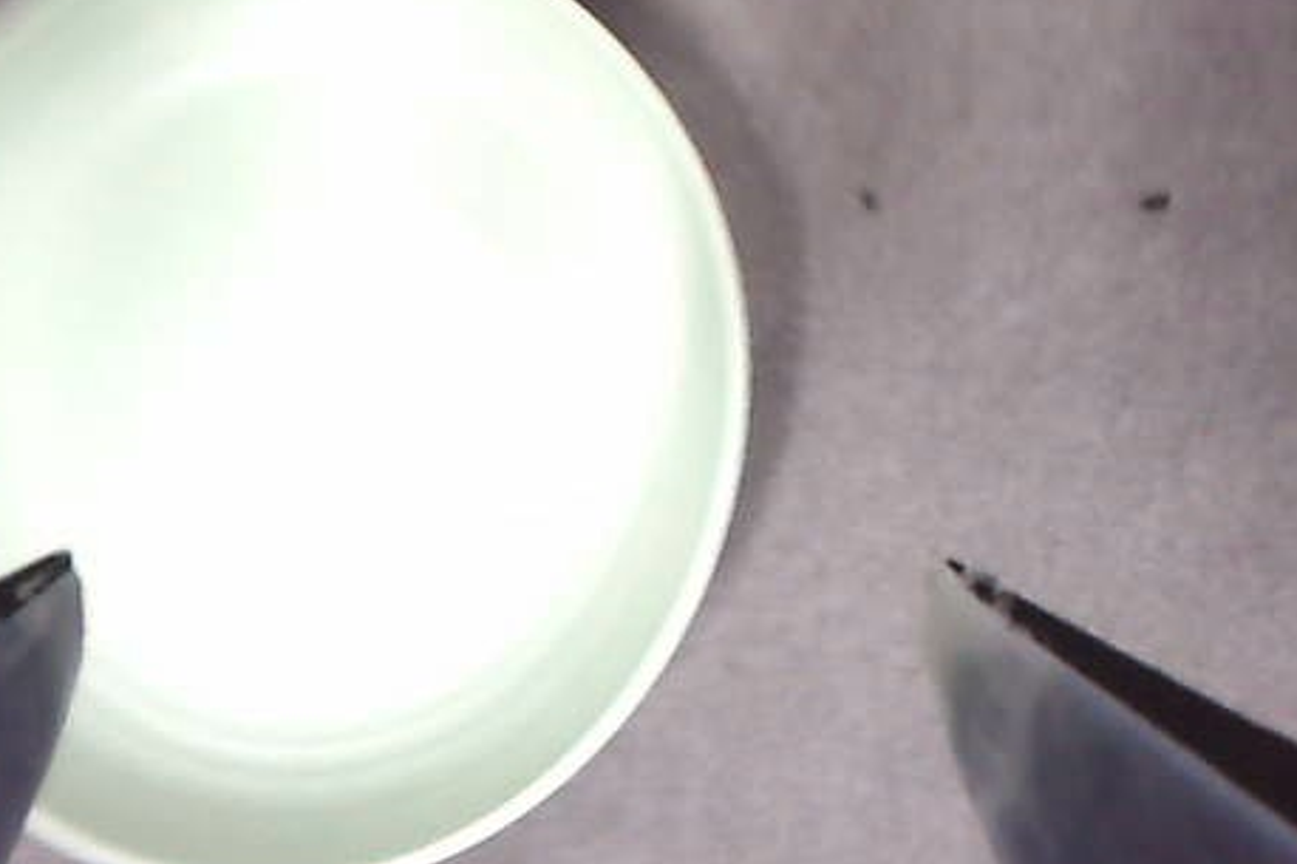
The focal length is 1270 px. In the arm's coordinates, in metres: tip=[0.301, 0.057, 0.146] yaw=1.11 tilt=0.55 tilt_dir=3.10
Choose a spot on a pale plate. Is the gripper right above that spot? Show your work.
Pale plate: at (287, 273)
Going straight down, the gripper lands at: (671, 549)
Offset right in the picture: about -0.087 m
Offset up in the picture: about 0.060 m
Picture right, in the arm's axes = (cos(yaw), sin(yaw)) = (cos(1.11), sin(1.11)) = (0.445, 0.896)
Picture up, in the arm's axes = (-sin(yaw), cos(yaw)) = (-0.896, 0.445)
Move = offset right * picture right + offset up * picture up = -0.087 * (0.445, 0.896) + 0.060 * (-0.896, 0.445) = (-0.092, -0.051) m
Target = tip + move = (0.301, 0.057) + (-0.092, -0.051) = (0.209, 0.006) m
Distance to move = sqrt((-0.092)^2 + (-0.051)^2) = 0.105 m
Lined up (within 0.02 m)? 0.105 >= 0.02, so no
